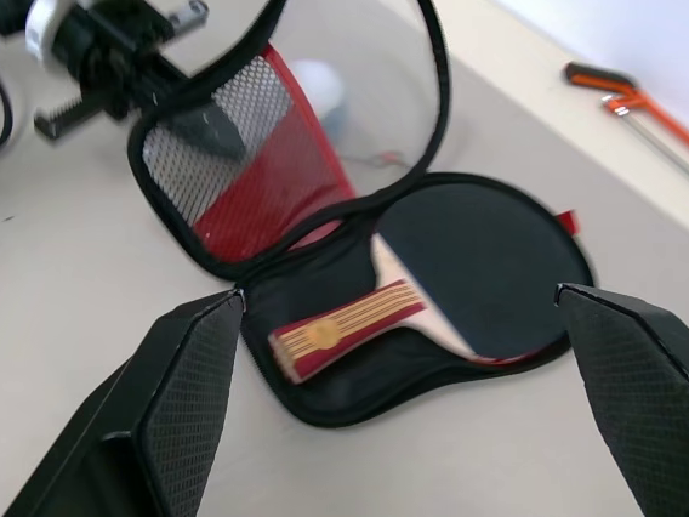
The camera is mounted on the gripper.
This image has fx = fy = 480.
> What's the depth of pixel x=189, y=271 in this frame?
11.8 in
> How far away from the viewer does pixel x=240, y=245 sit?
12.1 in
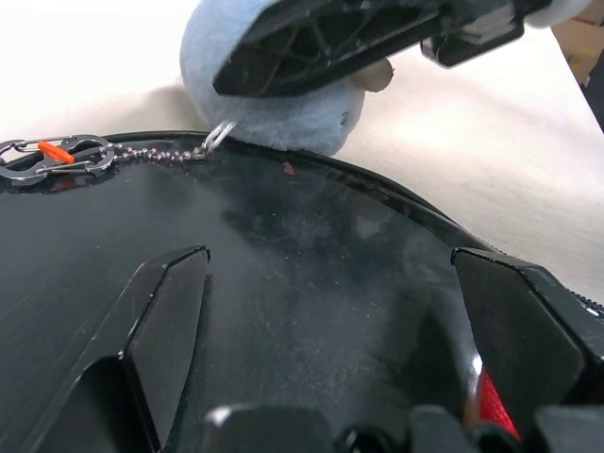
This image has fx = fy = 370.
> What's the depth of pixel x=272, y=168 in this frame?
5.6 in
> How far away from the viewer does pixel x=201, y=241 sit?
4.7 in
